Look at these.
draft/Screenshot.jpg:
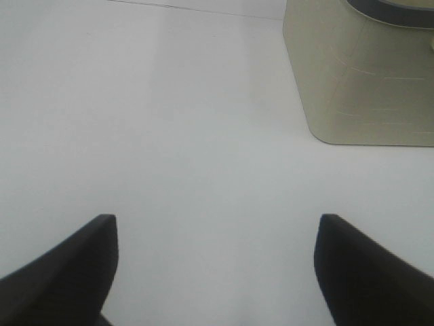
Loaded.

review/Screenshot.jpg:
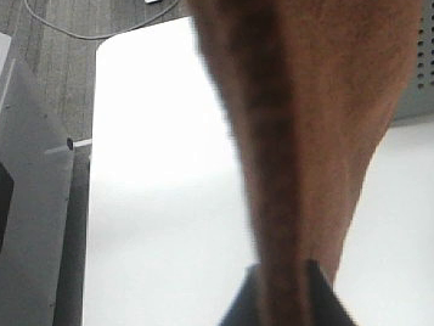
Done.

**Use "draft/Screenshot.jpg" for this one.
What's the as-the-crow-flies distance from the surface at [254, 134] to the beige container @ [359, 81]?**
roughly 14.8 cm

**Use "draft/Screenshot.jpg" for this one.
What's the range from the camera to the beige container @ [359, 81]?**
It's roughly 37.7 cm from the lens.

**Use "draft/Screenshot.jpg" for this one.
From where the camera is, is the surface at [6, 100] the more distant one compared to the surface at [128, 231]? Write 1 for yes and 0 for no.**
1

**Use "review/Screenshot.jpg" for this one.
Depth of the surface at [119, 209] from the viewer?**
The camera is 43.1 cm from the surface at [119, 209].

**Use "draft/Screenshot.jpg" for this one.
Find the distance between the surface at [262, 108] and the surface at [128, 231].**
26.0 cm or so.

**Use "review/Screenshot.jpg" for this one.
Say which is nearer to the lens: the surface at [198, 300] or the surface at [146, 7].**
The surface at [198, 300].

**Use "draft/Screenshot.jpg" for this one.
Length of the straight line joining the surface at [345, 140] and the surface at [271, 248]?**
That's roughly 19.1 cm.

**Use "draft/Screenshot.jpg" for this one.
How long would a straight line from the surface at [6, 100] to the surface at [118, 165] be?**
Roughly 20.2 cm in a straight line.

